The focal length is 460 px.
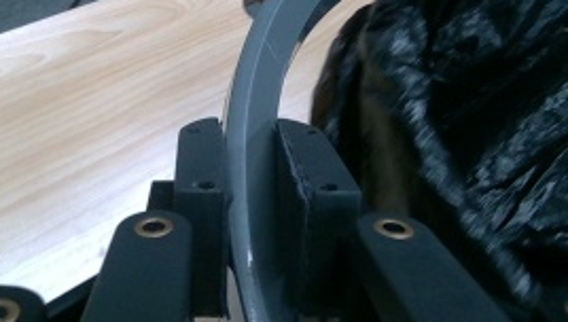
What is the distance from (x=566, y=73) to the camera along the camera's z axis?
302 mm

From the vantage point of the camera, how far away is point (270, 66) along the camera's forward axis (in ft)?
0.343

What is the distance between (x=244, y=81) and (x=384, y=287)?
5.4 centimetres

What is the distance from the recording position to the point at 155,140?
42.8cm

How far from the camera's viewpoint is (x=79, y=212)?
0.371 meters

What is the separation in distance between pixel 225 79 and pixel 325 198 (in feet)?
1.401

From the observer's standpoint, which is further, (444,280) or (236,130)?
(236,130)

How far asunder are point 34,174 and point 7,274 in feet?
0.286

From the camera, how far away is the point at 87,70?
433mm

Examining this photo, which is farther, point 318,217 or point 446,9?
point 446,9

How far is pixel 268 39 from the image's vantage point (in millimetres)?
106

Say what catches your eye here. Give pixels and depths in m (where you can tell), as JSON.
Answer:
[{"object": "black bag", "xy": [533, 113], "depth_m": 0.302}, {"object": "grey ring", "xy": [257, 104]}]

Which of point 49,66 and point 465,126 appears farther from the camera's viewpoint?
point 49,66

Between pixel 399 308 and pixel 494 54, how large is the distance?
0.280m

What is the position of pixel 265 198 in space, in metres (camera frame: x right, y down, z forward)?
(-0.004, 0.008, 0.094)

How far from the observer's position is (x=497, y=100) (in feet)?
1.045

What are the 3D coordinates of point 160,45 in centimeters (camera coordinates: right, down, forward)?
(-13.2, -12.3, 47.7)

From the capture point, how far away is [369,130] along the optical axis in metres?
0.193
